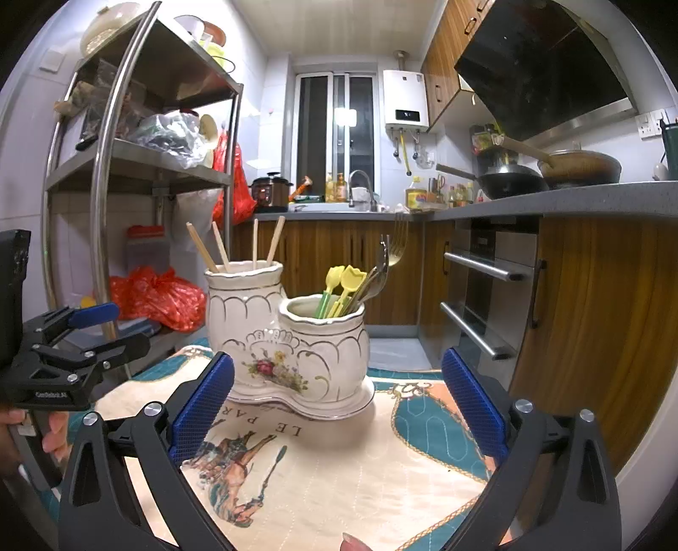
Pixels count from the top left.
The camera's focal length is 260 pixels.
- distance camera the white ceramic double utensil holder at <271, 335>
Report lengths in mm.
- 230 millimetres
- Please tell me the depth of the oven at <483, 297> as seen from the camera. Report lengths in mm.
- 729 millimetres
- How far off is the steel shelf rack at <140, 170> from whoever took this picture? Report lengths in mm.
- 449 millimetres
